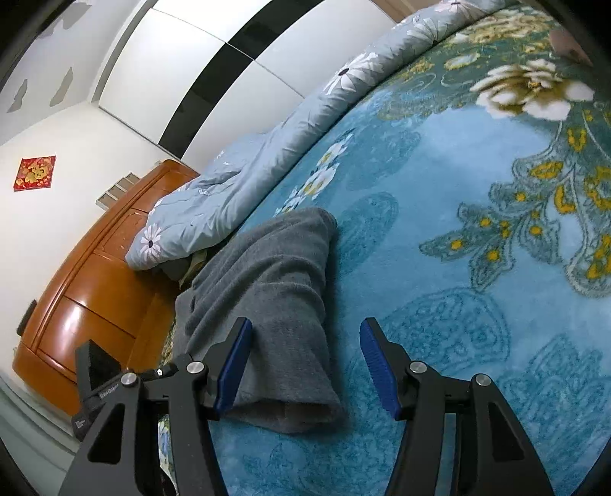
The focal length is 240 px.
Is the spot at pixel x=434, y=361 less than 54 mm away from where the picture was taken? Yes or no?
no
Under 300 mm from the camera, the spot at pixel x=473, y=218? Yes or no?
yes
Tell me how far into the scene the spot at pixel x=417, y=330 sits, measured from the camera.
122 mm
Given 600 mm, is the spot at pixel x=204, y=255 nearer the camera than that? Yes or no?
no
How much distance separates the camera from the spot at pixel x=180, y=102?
1388 mm
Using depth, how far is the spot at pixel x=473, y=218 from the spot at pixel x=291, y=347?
143 mm
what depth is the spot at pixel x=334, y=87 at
478 mm
